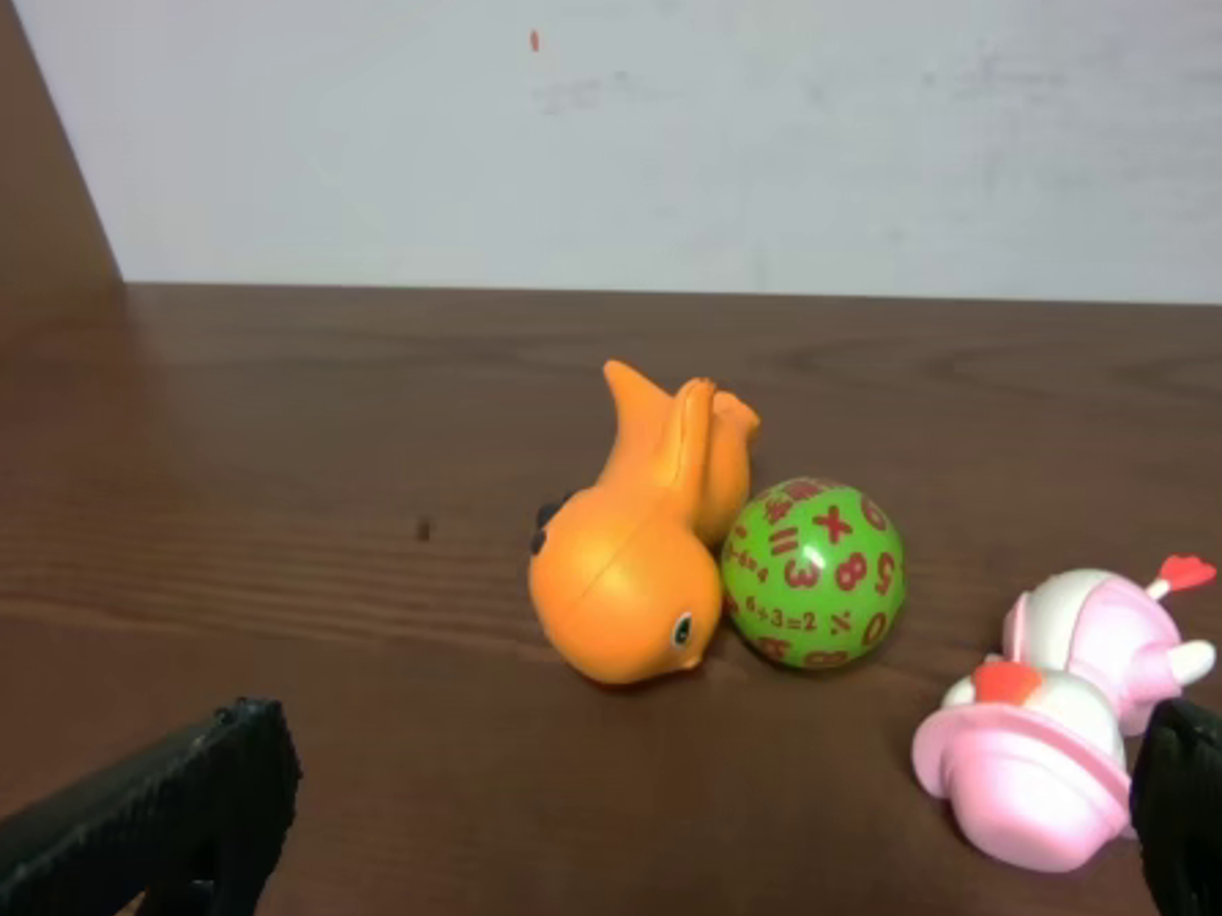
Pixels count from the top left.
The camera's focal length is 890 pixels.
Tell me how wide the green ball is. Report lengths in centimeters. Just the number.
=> 6.2
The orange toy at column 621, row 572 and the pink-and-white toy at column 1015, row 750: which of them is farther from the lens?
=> orange toy
